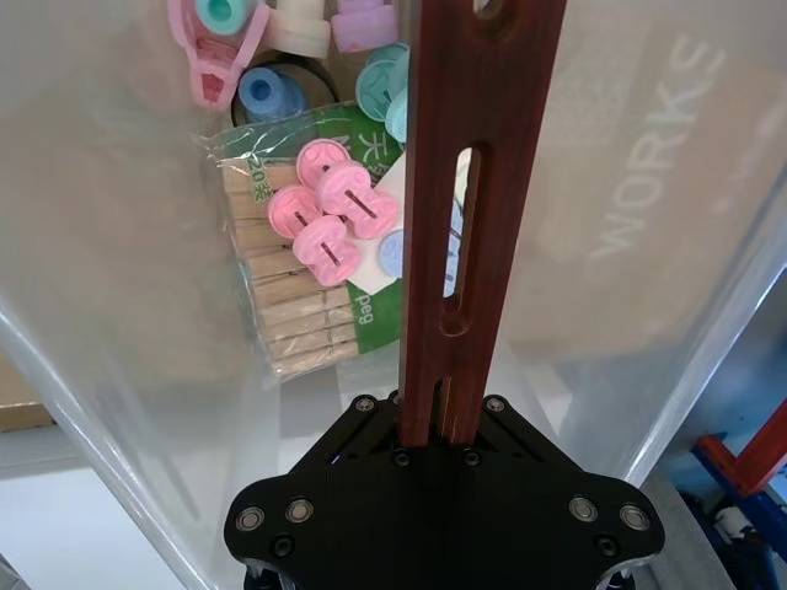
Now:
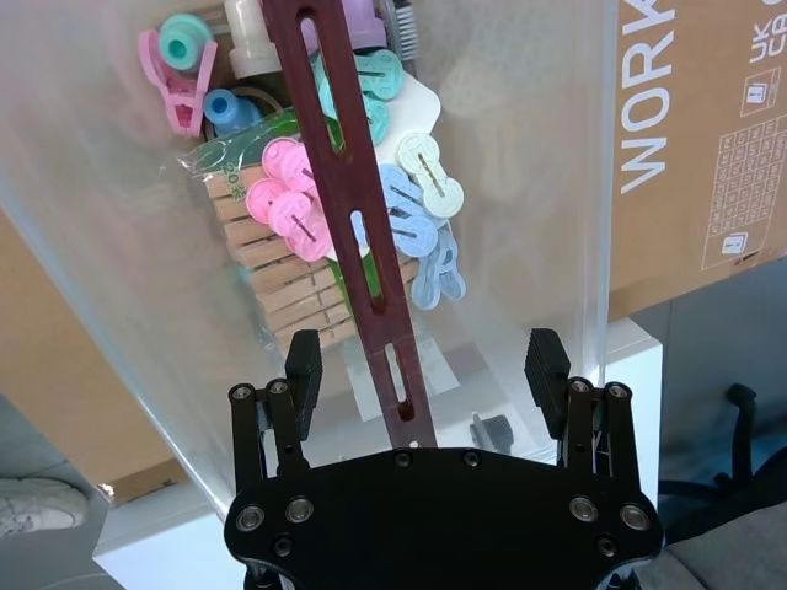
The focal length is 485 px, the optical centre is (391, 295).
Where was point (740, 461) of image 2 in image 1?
hidden
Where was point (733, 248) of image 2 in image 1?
[651, 327]
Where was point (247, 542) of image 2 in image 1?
on the gripper
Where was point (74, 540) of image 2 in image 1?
out of view
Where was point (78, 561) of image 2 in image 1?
out of view
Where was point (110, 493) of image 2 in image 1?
out of view
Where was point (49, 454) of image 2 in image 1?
out of view
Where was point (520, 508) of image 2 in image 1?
on the gripper
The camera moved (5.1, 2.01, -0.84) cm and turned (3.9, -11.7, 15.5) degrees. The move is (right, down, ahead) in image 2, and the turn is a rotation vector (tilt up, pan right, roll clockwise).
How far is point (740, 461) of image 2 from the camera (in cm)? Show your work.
In image 1: hidden, so can't triangulate
Depth by eye ≈ 130.7 cm
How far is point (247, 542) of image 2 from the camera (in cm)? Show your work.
In image 1: it moves with the camera, so can't triangulate
Depth by eye ≈ 10.4 cm
